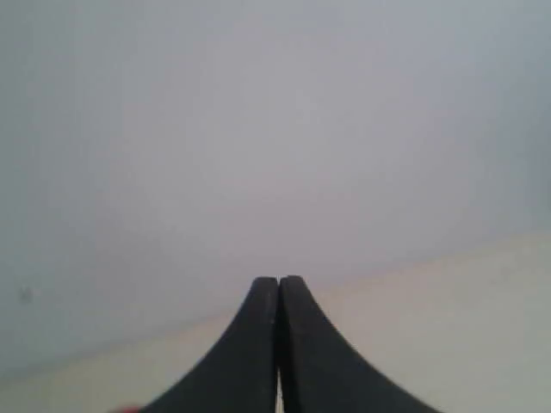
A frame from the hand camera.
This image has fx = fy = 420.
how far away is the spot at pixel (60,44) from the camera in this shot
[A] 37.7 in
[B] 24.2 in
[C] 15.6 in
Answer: [B]
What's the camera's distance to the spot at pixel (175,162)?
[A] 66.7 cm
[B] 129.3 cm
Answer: [A]
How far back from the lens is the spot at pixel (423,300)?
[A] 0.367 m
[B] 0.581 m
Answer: [B]
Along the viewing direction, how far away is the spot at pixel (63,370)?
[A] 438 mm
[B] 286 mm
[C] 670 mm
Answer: [C]
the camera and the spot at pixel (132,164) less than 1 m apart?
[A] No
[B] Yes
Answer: [B]
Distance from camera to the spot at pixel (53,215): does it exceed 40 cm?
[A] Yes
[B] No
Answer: [A]
